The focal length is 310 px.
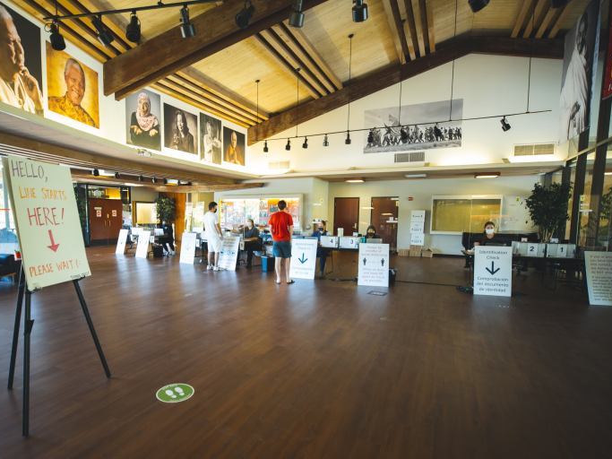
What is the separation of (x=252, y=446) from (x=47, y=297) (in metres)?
5.22

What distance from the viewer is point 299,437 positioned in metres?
1.95

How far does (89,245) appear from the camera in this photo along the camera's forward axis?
43.3 feet

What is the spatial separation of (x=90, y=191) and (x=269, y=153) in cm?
839

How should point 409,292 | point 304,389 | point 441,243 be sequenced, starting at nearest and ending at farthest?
1. point 304,389
2. point 409,292
3. point 441,243

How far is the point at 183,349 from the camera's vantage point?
10.5 feet

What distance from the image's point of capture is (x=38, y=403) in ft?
7.15

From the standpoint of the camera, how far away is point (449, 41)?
1042 cm

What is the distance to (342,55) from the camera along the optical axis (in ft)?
31.0

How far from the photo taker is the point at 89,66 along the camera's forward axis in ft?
22.0

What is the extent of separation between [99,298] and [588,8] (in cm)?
968

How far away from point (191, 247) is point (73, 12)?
5.74 m

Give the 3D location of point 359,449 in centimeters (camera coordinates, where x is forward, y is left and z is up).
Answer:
(186, -32, -133)

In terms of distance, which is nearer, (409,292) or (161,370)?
(161,370)

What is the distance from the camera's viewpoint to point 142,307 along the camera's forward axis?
181 inches

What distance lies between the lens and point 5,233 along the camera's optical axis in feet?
26.3

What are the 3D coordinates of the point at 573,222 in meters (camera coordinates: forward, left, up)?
(8.21, -6.90, 0.18)

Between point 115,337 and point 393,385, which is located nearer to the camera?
point 393,385

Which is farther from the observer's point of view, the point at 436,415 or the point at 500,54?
the point at 500,54

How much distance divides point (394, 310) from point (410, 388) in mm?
2252

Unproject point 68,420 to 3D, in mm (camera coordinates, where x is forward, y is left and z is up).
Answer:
(2010, 1620, -1301)

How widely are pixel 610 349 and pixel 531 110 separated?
8709 mm

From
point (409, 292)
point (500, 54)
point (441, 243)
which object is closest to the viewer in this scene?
point (409, 292)
